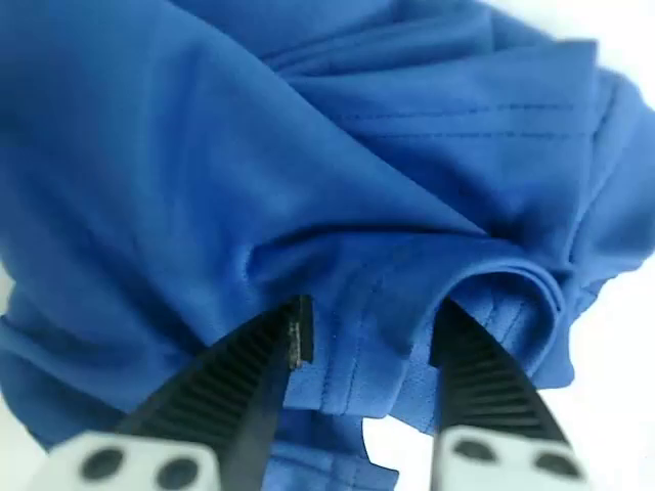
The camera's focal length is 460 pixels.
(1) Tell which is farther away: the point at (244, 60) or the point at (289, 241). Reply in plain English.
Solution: The more distant is the point at (289, 241).
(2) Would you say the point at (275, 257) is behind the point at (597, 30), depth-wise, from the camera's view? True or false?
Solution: True.
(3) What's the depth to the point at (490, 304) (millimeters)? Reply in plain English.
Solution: Estimated at 132 mm.
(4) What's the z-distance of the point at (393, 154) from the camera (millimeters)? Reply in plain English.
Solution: It's 122 mm away.
